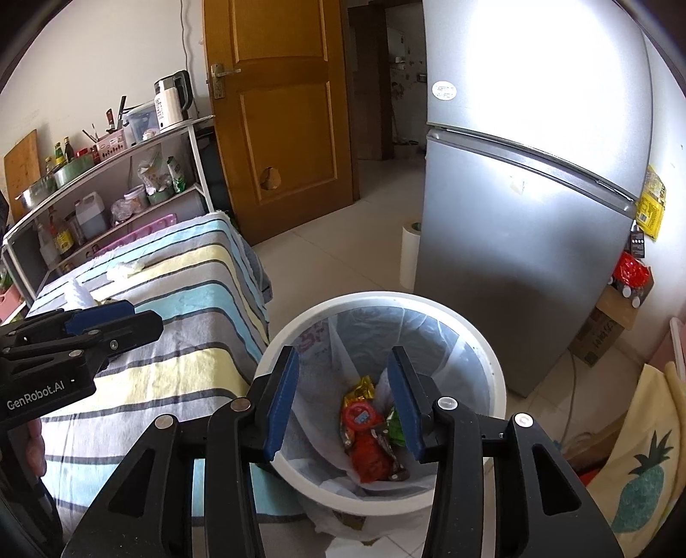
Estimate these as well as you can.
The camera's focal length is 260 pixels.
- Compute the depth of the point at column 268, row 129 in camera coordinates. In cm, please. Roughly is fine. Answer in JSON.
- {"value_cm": 108}
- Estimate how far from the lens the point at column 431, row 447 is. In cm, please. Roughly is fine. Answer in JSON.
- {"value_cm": 6}
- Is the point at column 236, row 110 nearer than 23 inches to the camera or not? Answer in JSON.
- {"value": false}
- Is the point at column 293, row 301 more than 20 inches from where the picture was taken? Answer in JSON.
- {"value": true}
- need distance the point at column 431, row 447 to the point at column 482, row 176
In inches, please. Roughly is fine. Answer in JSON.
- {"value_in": 21}
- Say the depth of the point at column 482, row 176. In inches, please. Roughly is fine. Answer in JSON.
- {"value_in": 17}
